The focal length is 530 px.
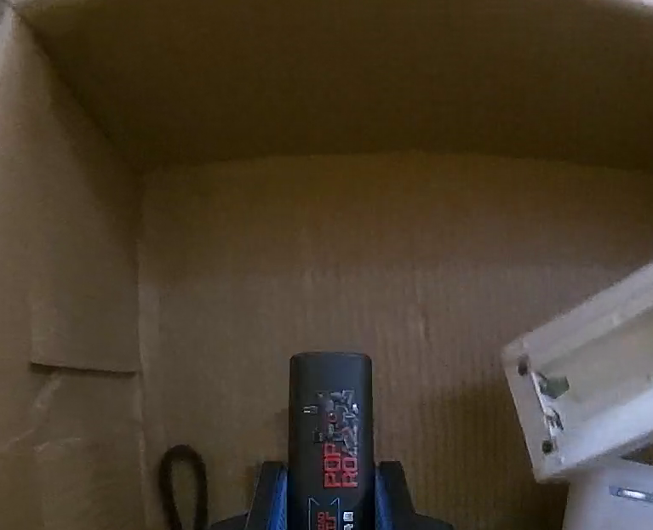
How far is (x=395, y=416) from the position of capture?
17.8 cm

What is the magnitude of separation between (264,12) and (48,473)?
0.385 ft

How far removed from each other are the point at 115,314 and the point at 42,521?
0.250 ft

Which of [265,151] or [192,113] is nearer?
[192,113]

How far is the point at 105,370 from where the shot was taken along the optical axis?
0.484 feet

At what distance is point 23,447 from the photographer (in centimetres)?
9.4

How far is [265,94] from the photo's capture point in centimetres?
14.9

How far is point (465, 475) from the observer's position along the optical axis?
0.17m

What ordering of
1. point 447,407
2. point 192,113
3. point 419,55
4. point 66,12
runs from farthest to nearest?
point 447,407 > point 192,113 > point 419,55 > point 66,12

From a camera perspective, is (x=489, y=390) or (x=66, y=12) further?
(x=489, y=390)

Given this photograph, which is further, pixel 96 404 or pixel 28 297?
pixel 96 404

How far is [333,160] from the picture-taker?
197mm

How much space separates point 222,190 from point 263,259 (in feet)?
0.10

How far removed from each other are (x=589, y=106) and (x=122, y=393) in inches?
7.18

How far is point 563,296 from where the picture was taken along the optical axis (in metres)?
0.19

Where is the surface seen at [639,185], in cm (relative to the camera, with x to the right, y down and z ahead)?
(13.9, -4.0, 20.4)

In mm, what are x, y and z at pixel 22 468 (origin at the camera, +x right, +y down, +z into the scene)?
(-65, 41, 91)

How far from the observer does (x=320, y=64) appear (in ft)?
0.44

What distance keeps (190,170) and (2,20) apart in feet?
0.34

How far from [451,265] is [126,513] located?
143 mm

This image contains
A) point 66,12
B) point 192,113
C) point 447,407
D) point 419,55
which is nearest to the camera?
point 66,12

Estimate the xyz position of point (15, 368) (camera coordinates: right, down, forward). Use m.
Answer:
(-0.066, 0.020, 0.096)

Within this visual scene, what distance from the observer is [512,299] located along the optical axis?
18.9cm
